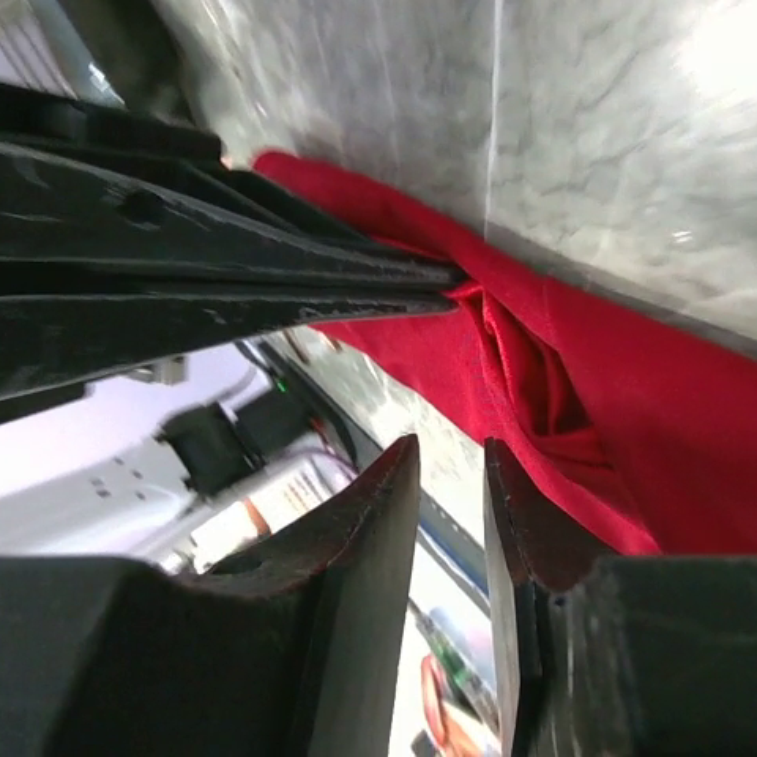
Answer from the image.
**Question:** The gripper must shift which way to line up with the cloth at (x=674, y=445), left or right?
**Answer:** Right

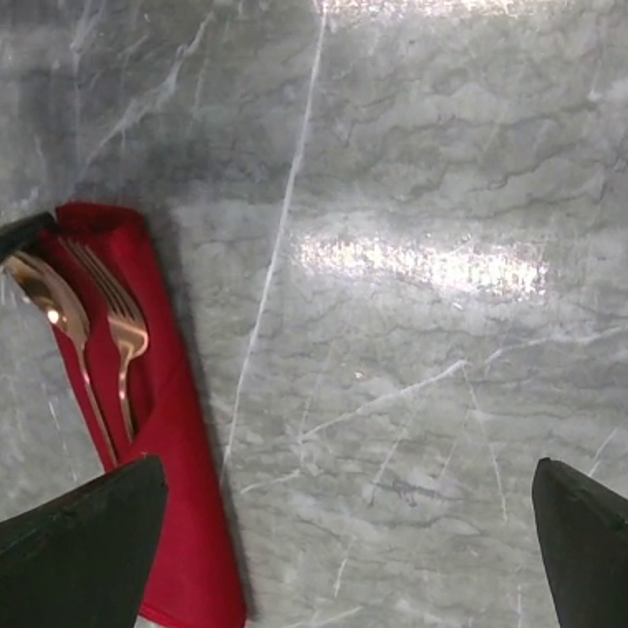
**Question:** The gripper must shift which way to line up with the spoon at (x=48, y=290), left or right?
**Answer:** Left

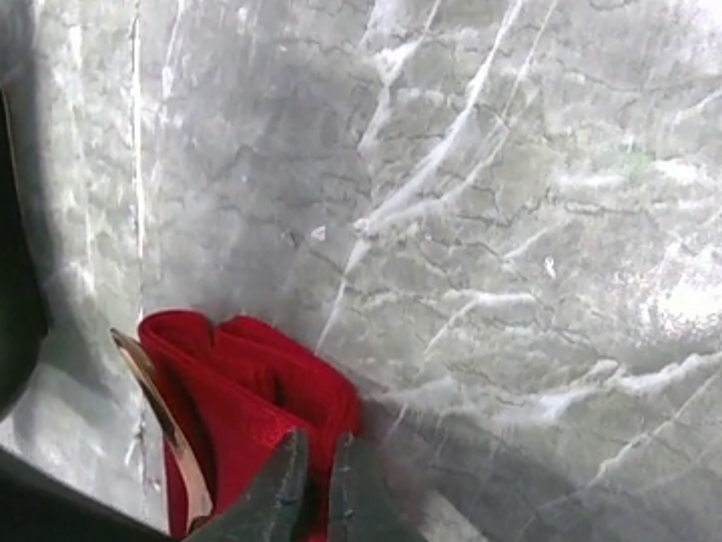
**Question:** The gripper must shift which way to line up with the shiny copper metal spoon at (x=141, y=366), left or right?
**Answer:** Left

